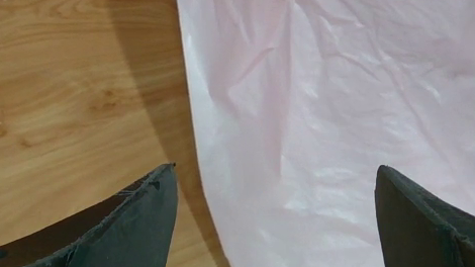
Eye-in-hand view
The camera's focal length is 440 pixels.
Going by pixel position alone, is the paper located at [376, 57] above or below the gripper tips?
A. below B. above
B. above

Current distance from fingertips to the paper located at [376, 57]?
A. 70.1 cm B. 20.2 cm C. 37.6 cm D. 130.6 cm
C. 37.6 cm

